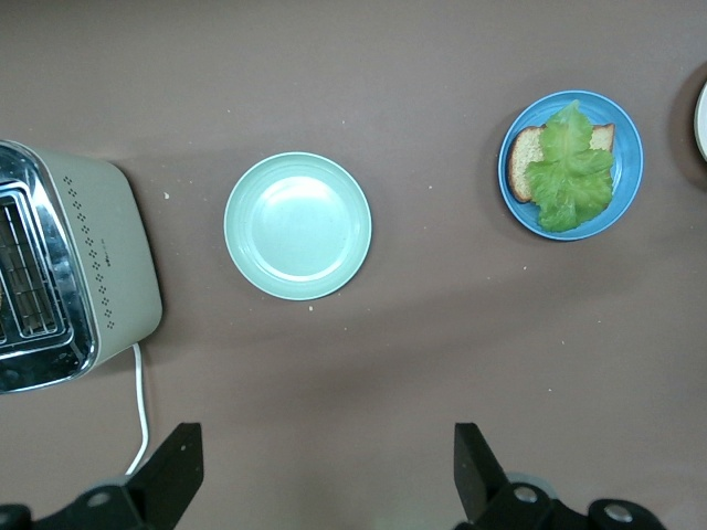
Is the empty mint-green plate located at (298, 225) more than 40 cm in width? No
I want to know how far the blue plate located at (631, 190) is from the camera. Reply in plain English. It's about 58.7 cm away.
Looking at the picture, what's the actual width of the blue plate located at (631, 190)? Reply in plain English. 20.1 cm or so.
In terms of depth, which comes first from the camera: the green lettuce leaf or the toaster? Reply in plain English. The toaster, I think.
